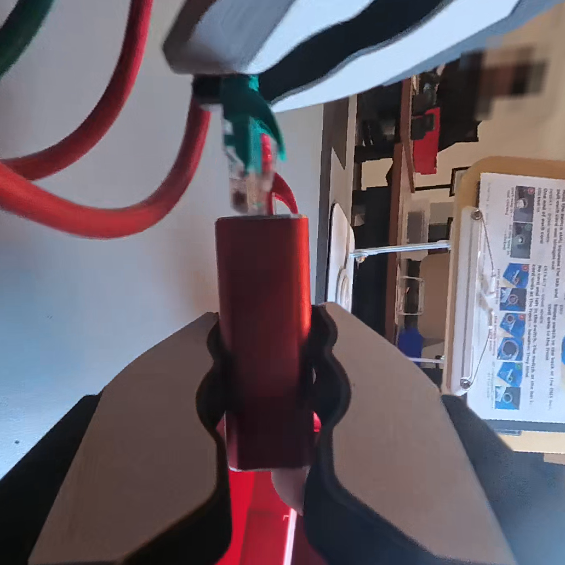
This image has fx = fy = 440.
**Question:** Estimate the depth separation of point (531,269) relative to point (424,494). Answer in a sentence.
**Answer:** From the camera, point (531,269) is more distant than point (424,494) by 457 millimeters.

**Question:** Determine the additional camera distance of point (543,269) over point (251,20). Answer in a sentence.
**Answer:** The distance from the camera to point (543,269) exceeds that to point (251,20) by 425 millimeters.

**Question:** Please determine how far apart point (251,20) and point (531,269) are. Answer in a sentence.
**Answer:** The direct distance between point (251,20) and point (531,269) works out to 518 millimeters.

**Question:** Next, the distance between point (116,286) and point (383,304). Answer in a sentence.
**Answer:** Measured point to point, point (116,286) and point (383,304) are 1690 millimeters apart.

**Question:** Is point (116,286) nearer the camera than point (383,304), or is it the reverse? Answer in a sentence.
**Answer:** Of point (116,286) and point (383,304), the shallower in depth is point (116,286).

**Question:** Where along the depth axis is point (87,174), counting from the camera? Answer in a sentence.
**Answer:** Point (87,174) sits 164 millimeters from the camera.

